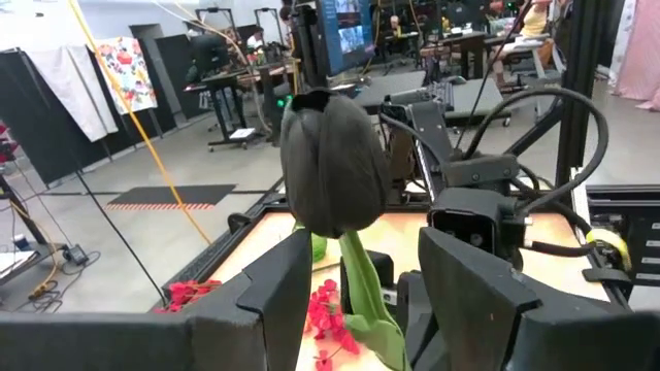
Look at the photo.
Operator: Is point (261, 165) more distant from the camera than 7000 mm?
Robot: no
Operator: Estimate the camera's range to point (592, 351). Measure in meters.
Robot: roughly 0.043 m
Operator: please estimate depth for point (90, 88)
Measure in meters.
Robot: roughly 4.693 m
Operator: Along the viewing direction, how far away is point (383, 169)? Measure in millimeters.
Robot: roughly 117 mm
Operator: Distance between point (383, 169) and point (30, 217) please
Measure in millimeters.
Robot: roughly 3533 mm
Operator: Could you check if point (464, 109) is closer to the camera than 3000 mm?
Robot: yes
